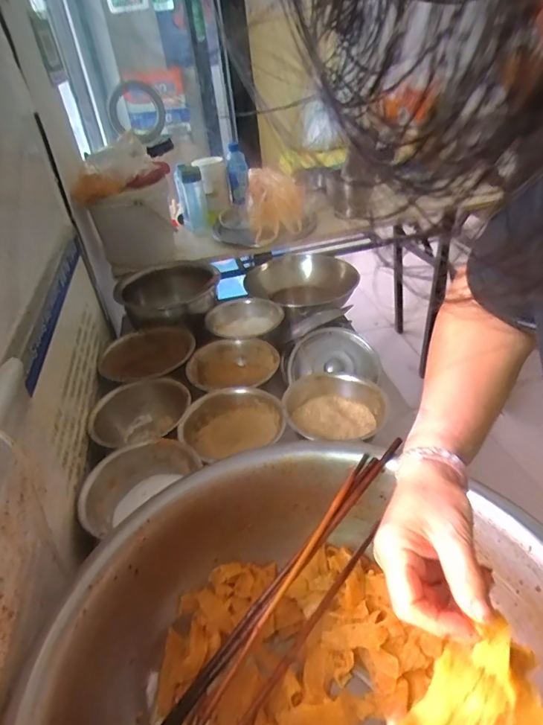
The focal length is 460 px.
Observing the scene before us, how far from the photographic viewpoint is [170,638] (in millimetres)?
569

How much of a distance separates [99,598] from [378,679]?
326mm

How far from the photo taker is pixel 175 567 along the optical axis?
57.7 centimetres

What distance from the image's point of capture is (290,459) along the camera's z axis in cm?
60.8

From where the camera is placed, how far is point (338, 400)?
2.843 ft

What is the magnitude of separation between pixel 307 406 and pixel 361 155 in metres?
0.946

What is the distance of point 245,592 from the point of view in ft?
1.974

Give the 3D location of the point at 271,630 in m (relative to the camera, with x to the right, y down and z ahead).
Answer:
(0.000, 0.337, 0.574)

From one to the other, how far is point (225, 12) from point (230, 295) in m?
1.071

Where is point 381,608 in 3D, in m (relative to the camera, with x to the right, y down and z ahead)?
(0.135, 0.301, 0.558)

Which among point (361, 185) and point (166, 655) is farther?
point (361, 185)

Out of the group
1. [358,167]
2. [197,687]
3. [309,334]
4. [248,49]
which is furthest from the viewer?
[248,49]

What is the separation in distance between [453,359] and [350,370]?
48.7 cm

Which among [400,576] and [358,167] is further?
[358,167]

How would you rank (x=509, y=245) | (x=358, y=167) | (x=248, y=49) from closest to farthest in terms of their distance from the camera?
1. (x=509, y=245)
2. (x=358, y=167)
3. (x=248, y=49)

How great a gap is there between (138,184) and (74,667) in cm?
110.4

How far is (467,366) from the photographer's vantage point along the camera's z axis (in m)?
0.393

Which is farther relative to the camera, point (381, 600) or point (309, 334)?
point (309, 334)

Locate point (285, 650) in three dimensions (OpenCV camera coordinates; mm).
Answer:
(17, 353, 558)

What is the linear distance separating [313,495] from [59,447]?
38.6cm

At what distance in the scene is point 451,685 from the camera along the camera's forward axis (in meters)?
0.304

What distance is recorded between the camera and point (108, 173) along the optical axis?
3.739 ft

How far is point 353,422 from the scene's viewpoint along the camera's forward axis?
2.688 ft
